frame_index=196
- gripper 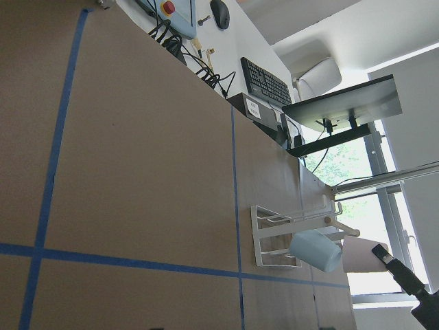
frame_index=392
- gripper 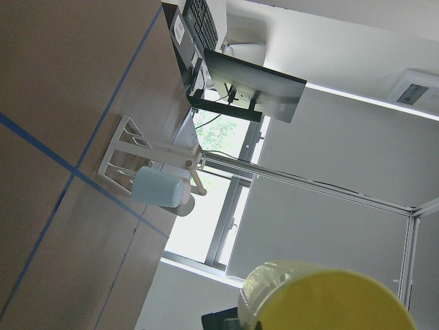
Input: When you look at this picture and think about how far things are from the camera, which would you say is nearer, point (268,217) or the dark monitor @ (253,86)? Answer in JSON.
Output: {"answer": "dark monitor @ (253,86)"}
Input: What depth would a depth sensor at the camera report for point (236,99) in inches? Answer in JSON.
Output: {"answer_in": 49.5}
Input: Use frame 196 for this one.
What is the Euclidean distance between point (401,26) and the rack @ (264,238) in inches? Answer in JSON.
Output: {"answer_in": 85.3}
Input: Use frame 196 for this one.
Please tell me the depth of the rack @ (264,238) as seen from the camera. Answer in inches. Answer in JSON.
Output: {"answer_in": 29.3}
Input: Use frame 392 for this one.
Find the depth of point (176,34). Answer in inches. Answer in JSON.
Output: {"answer_in": 35.0}
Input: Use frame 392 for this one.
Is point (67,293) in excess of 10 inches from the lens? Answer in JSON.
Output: {"answer": true}
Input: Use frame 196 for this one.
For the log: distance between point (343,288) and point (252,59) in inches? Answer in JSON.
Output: {"answer_in": 36.8}
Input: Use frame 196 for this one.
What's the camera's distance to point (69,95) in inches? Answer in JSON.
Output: {"answer_in": 16.0}
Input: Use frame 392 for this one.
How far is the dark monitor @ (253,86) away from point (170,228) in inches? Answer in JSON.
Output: {"answer_in": 24.9}
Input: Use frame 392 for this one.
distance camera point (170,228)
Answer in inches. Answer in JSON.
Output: {"answer_in": 50.0}
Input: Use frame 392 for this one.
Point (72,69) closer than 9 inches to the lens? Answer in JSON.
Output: {"answer": false}
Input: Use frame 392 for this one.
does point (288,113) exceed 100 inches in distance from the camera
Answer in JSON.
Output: {"answer": false}
